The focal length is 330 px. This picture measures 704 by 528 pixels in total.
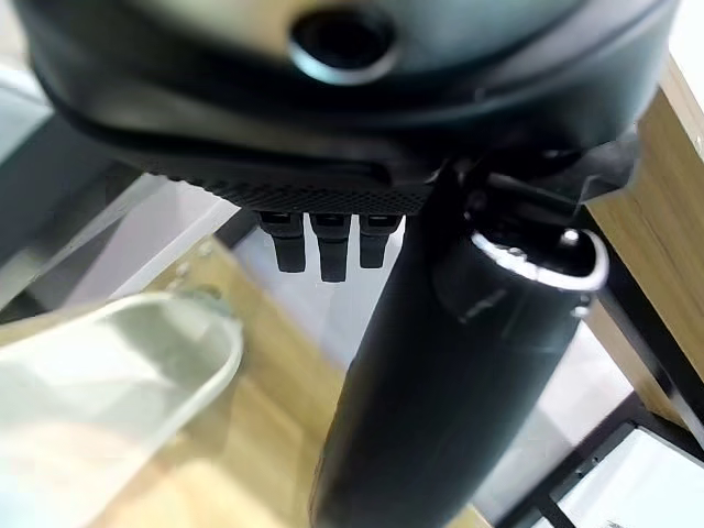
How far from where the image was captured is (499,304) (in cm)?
5.3

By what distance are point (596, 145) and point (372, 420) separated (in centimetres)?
6.8

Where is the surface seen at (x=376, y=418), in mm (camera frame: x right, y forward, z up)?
(3, 74, -31)

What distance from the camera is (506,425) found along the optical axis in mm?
64

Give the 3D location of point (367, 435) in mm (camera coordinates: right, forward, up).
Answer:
(1, 77, -36)

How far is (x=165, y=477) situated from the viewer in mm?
205

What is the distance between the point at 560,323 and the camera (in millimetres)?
53

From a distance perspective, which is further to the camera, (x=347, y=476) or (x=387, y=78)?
(x=347, y=476)

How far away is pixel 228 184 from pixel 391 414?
0.057m

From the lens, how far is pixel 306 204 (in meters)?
0.077

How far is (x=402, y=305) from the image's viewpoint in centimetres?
6.5

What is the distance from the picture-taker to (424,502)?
76 mm

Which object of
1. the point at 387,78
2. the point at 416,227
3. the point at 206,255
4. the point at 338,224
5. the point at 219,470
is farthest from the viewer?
the point at 206,255

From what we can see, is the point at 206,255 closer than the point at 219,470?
No

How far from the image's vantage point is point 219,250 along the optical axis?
1.224 ft

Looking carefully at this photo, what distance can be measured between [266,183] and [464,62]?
40mm

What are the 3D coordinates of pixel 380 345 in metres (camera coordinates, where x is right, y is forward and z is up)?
(0.003, 0.071, -0.015)

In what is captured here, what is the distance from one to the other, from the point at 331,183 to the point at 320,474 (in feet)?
0.283

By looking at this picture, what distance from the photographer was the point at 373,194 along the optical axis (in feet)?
0.221

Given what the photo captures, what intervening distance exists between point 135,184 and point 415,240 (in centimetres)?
20.1

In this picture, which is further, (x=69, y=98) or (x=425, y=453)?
(x=425, y=453)

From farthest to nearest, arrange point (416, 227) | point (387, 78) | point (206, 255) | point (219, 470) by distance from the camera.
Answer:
point (206, 255) → point (219, 470) → point (416, 227) → point (387, 78)
